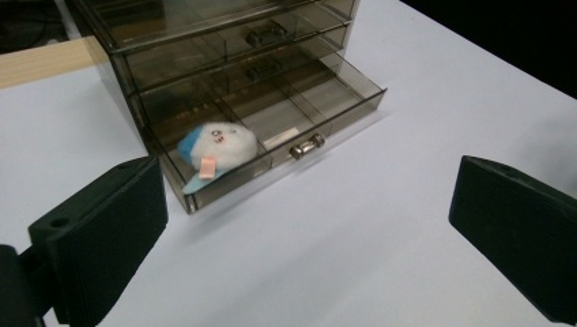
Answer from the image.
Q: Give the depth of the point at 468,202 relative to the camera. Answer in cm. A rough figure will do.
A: Approximately 9 centimeters.
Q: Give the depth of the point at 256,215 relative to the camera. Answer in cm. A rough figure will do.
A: Approximately 24 centimeters.
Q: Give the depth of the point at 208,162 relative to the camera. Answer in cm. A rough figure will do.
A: Approximately 21 centimeters.
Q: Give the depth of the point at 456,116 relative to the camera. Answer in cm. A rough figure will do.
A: Approximately 34 centimeters.
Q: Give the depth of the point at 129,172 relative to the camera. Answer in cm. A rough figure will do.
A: Approximately 8 centimeters.
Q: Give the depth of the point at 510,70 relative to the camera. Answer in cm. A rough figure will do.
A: Approximately 42 centimeters.
